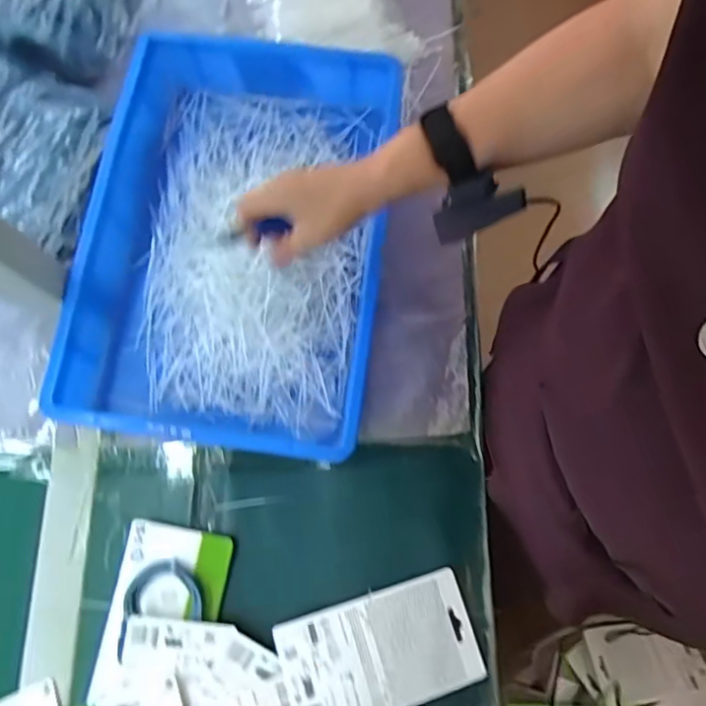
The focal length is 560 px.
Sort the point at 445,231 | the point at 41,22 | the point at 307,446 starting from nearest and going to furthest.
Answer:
the point at 445,231
the point at 307,446
the point at 41,22

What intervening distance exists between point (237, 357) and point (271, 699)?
32.0cm

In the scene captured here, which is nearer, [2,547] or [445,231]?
[445,231]

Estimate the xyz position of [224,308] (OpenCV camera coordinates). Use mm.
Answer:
(-130, -45, 569)

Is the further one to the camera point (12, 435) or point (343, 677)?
point (12, 435)

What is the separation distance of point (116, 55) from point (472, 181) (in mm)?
474

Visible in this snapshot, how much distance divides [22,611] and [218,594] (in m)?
0.201

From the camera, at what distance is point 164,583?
1.767ft

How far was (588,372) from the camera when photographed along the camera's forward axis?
30.3 centimetres

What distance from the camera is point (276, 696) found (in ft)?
1.684

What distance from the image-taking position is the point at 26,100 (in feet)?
1.942

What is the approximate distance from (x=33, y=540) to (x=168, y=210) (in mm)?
372

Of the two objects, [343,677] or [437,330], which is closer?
[343,677]

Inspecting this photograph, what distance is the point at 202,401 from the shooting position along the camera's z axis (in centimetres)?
57.7

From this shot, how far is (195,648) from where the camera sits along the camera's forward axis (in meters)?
0.521

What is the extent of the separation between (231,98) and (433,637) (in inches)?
24.38

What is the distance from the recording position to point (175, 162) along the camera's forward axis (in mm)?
641

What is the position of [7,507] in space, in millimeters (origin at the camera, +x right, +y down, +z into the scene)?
(-355, 158, 578)

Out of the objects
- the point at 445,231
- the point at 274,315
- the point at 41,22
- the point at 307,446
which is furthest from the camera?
the point at 41,22

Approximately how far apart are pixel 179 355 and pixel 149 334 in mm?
43

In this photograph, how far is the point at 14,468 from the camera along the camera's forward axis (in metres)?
0.584

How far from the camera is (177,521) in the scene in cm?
57.0

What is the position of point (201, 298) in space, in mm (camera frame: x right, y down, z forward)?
(-155, -56, 578)
